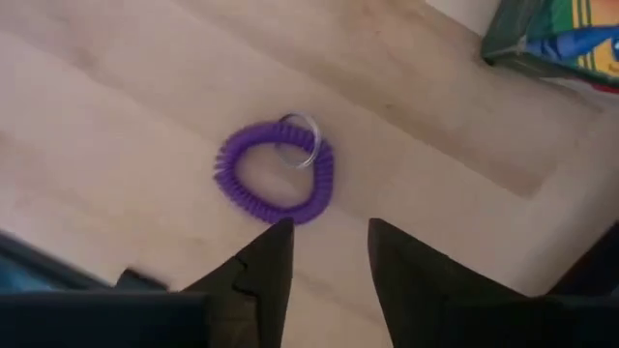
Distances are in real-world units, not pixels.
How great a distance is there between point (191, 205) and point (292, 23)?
95 millimetres

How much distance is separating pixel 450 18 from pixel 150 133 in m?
0.14

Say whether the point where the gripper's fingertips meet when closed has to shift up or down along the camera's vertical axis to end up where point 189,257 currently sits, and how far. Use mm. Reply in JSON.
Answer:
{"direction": "down", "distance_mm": 24}

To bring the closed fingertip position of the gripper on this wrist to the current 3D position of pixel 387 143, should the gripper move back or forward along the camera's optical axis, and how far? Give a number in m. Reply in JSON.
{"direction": "forward", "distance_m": 0.027}

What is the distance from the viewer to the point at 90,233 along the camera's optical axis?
0.17 metres

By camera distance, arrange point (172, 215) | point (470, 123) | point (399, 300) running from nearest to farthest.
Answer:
point (399, 300) → point (470, 123) → point (172, 215)

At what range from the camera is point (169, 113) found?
14.1 centimetres

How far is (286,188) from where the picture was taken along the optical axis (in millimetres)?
146

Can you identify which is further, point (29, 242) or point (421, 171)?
point (29, 242)

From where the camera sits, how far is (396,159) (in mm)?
137

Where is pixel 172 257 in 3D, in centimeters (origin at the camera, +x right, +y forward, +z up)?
(-7.1, 16.4, -4.3)

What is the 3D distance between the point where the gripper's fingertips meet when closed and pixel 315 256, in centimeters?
5.2

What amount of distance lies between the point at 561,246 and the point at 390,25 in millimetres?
126

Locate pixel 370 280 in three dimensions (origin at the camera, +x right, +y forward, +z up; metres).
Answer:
(0.032, 0.157, -0.052)

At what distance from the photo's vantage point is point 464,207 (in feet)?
0.46

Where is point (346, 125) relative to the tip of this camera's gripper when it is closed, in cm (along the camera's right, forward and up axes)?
(0.7, 2.6, 4.0)

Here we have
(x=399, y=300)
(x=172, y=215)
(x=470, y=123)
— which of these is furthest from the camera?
(x=172, y=215)

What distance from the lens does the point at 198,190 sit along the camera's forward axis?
0.496 feet

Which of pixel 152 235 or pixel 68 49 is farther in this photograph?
pixel 152 235

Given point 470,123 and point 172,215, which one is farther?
point 172,215

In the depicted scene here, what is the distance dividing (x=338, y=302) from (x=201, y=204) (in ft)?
0.28

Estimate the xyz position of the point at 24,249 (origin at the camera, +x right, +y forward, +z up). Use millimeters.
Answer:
(-157, 172, -41)

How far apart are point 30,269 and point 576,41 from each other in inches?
10.48

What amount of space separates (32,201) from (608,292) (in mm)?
275

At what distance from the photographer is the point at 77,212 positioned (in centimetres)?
16.1

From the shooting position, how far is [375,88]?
12.9cm

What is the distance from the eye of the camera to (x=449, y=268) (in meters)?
0.07
